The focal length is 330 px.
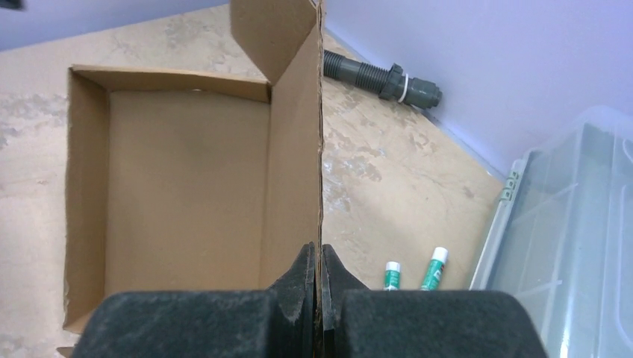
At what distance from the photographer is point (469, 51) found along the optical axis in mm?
549

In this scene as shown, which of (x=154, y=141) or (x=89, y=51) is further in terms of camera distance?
(x=89, y=51)

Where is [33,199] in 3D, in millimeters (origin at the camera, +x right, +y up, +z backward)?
(-396, -22, -438)

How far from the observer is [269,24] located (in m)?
0.211

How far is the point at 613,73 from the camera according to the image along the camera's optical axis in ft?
1.346

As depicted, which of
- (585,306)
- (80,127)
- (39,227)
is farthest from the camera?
(39,227)

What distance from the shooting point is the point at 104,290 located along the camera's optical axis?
1.108 ft

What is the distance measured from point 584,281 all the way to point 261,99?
330 millimetres

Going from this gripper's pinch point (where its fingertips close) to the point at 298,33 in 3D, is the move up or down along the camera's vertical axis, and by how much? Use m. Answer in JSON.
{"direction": "up", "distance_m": 0.117}

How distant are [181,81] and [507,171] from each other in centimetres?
54.7

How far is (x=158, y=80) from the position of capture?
1.072 ft

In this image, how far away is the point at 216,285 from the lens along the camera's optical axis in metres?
0.377

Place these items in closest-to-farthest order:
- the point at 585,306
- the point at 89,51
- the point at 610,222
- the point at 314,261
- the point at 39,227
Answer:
1. the point at 314,261
2. the point at 585,306
3. the point at 610,222
4. the point at 39,227
5. the point at 89,51

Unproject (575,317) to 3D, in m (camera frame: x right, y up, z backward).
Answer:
(0.171, -0.091, -0.217)

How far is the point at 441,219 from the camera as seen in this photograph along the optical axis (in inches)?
19.75

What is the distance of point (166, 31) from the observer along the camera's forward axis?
0.690m

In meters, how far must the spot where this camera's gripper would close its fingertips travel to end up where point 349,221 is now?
0.336

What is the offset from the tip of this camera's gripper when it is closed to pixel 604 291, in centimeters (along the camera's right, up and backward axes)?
(20.3, -5.2, -8.1)

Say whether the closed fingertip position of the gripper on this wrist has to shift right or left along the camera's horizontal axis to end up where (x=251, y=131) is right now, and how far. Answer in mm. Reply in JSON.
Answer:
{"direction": "left", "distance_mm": 78}

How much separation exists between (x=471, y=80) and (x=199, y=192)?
488 mm

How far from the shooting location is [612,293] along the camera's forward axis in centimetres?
22.9

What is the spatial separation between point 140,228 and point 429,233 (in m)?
0.385

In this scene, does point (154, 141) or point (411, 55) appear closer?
point (154, 141)

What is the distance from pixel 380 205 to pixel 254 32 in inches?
13.22

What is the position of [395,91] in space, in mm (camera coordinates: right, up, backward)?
(139, 174, -612)

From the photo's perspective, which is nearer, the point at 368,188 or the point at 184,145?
the point at 184,145

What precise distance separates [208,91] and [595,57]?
1.603 ft
